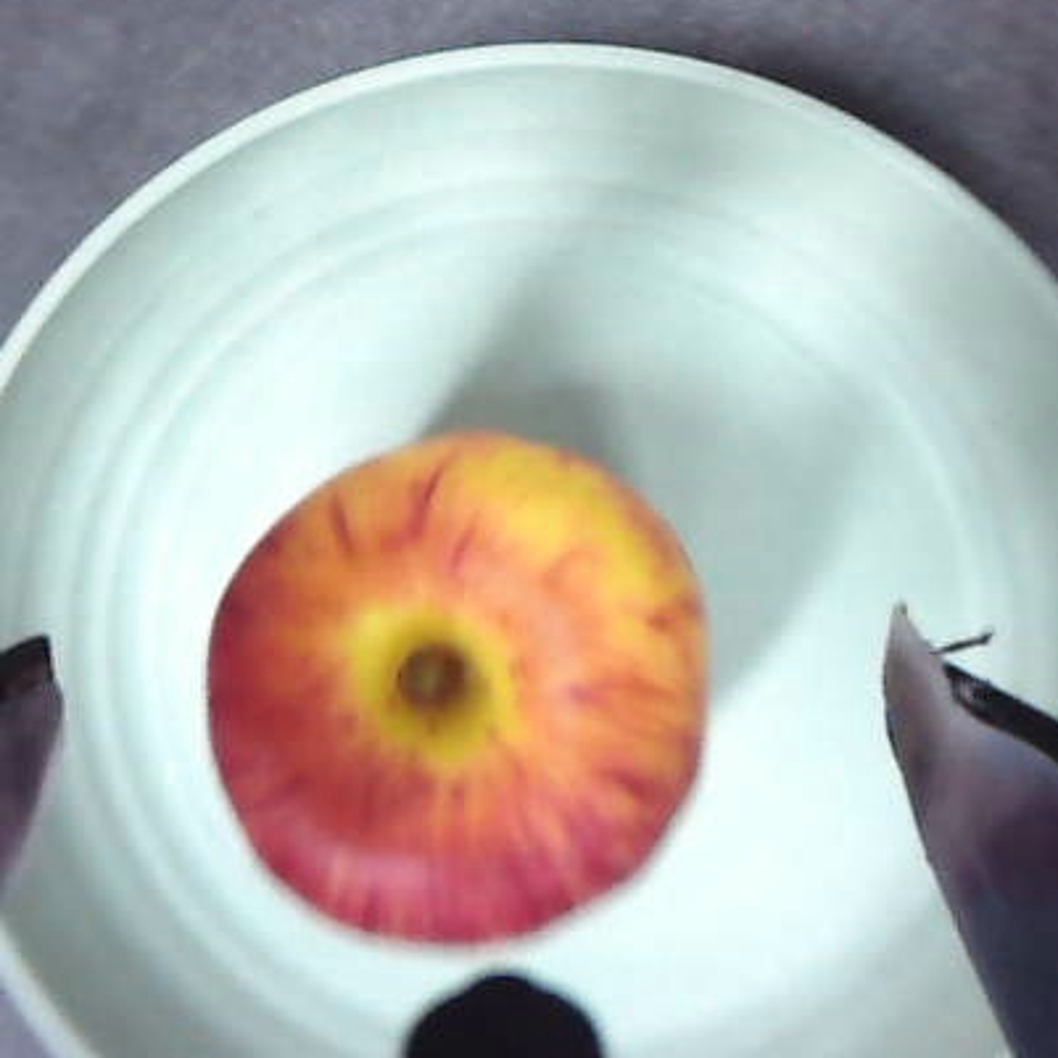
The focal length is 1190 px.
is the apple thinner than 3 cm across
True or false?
False.
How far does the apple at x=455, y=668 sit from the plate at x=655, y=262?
8.6 cm.
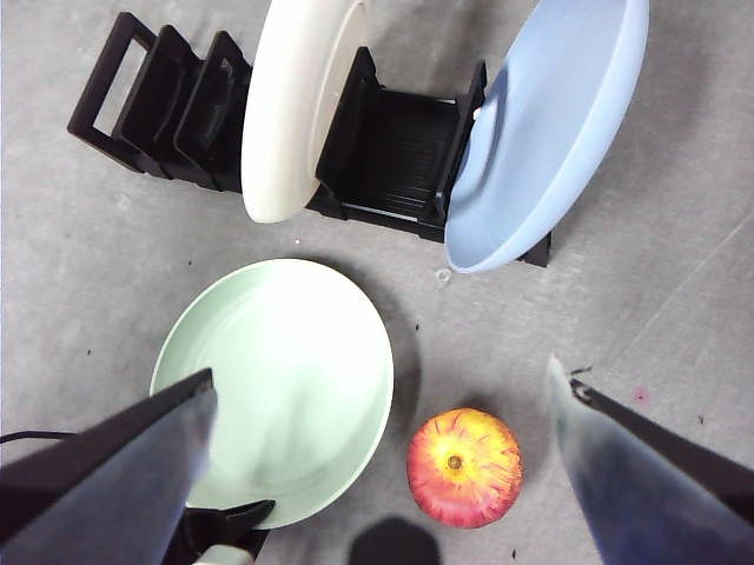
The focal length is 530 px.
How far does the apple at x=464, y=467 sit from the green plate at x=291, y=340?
17.7 cm.
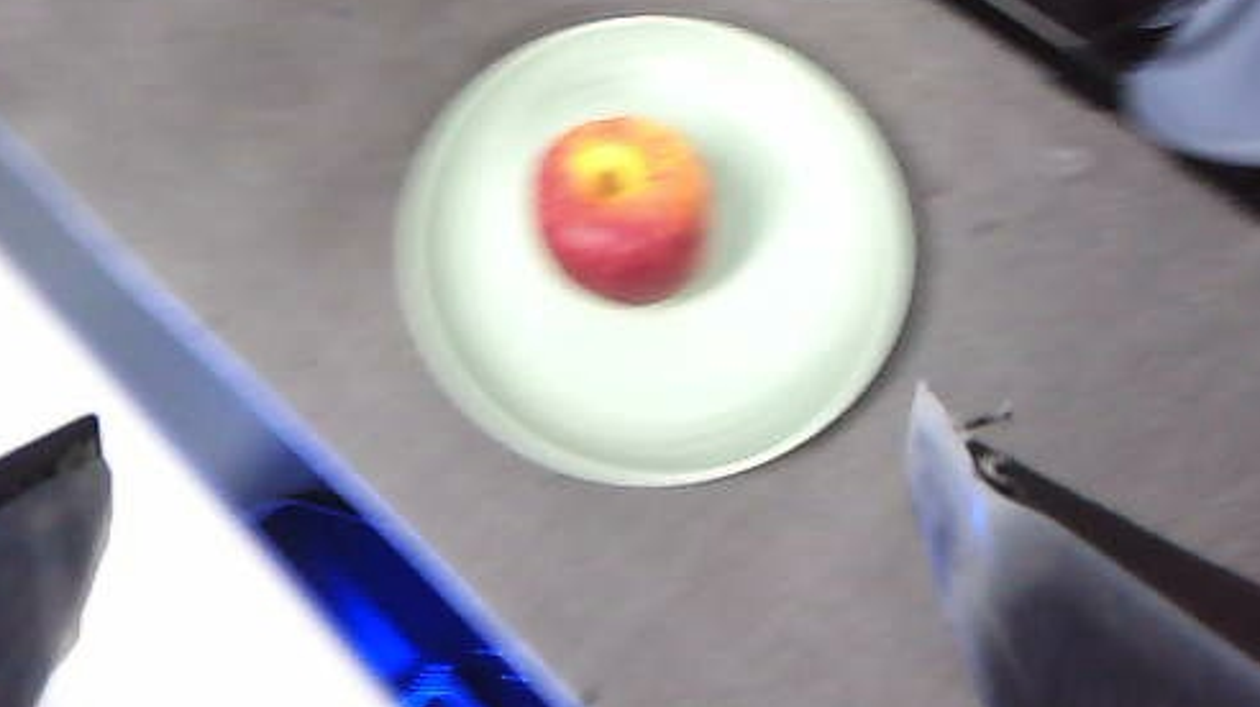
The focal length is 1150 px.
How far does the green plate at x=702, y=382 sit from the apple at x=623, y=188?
9.1 cm.
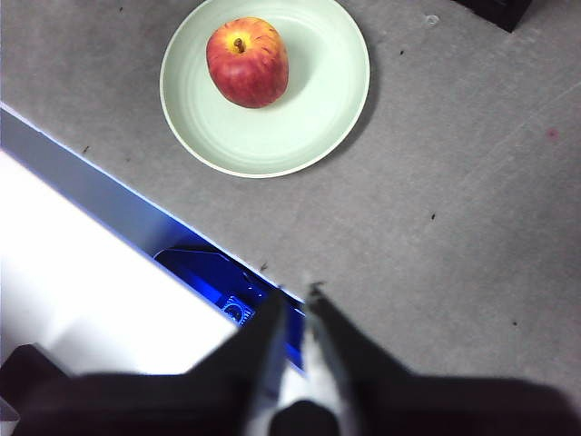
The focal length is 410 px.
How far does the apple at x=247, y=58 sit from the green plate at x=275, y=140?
8.2 cm.
